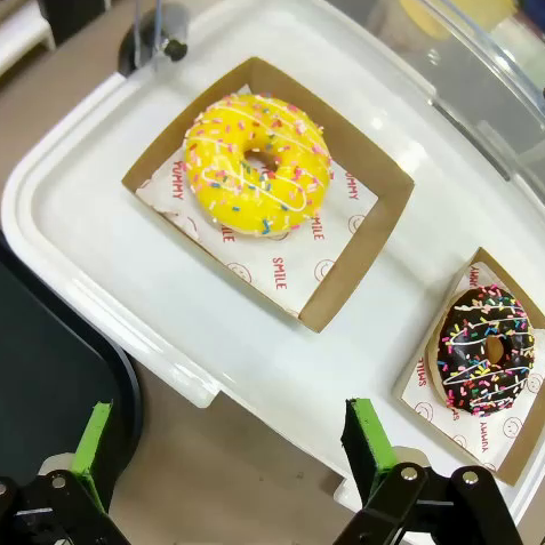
narrower than 60 mm, the yellow donut?
Options: Yes | No
-> No
Quick one: depth of the display tray at pixel (95, 242)?
Options: 125 mm | 239 mm
-> 239 mm
From where this photo was taken, how far away is the yellow donut?
Options: 121 mm | 229 mm
-> 229 mm
